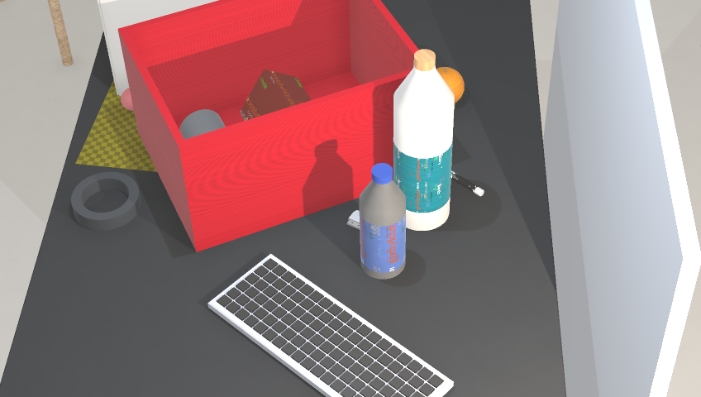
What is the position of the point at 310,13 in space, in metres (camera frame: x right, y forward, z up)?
(-0.067, 2.089, 0.307)

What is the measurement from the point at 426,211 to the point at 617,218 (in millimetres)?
290

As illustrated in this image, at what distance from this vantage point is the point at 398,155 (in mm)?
1860

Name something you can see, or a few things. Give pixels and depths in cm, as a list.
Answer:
- keyboard (322, 337): 178.7 cm

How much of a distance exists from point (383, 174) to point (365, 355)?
9.98 inches

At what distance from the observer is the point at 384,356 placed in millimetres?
1757

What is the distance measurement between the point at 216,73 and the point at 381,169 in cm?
45.2

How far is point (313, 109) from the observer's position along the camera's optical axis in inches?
72.03

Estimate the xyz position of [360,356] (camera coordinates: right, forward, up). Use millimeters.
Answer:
(14, 1760, -221)

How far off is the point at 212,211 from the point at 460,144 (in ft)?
1.47

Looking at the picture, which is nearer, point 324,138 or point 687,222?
point 687,222

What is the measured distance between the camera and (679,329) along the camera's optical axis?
4.725ft

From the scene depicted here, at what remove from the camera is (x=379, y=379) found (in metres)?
1.73

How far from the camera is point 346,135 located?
1.89 meters

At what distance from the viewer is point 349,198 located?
6.530ft

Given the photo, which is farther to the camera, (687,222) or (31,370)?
(31,370)

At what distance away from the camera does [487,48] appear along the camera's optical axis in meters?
2.25

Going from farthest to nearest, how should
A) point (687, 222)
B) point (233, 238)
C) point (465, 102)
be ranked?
point (465, 102) → point (233, 238) → point (687, 222)
